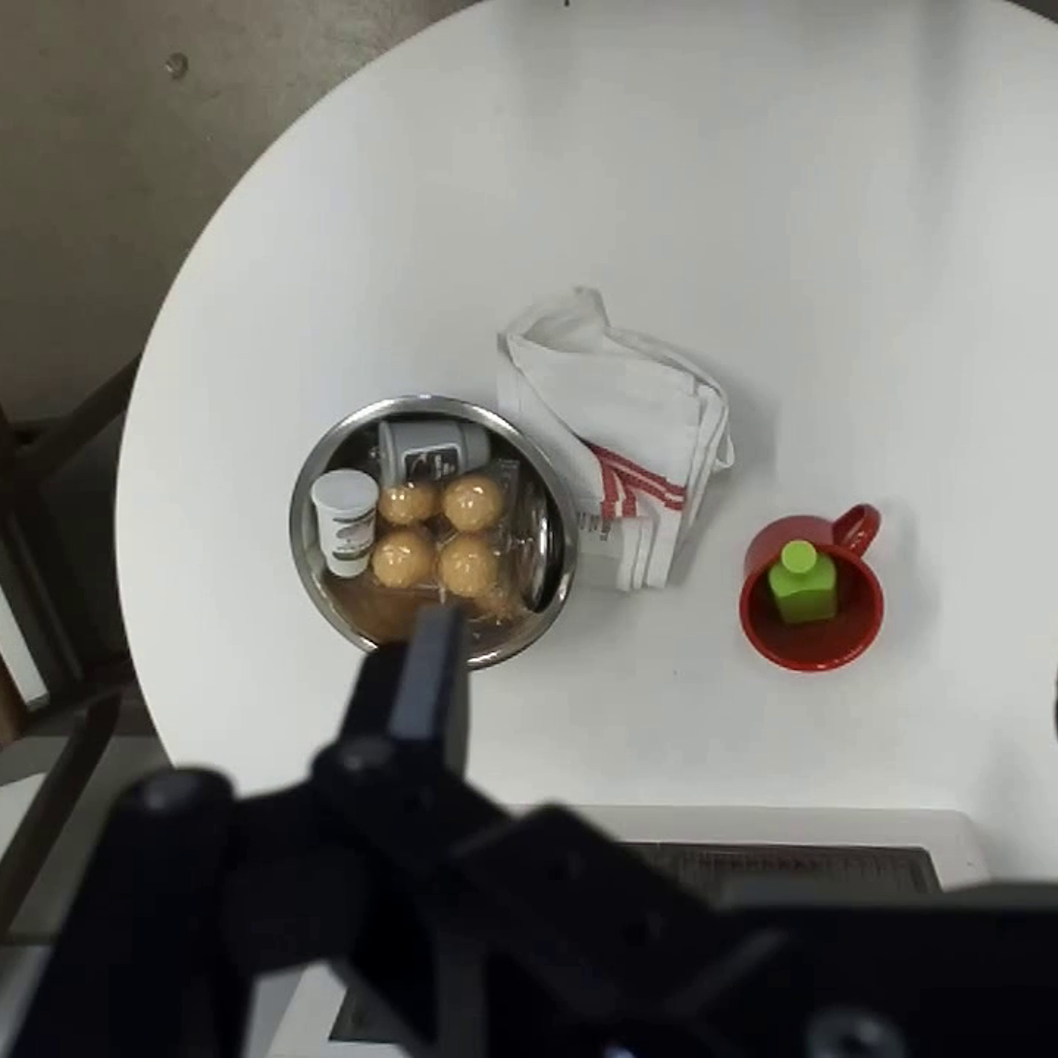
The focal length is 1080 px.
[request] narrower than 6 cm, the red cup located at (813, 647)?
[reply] no
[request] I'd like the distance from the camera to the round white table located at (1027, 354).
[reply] 72.5 cm
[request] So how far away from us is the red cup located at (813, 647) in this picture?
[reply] 73.6 cm
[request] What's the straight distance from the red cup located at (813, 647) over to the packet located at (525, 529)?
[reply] 21.3 cm
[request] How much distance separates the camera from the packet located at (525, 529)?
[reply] 74.3 cm
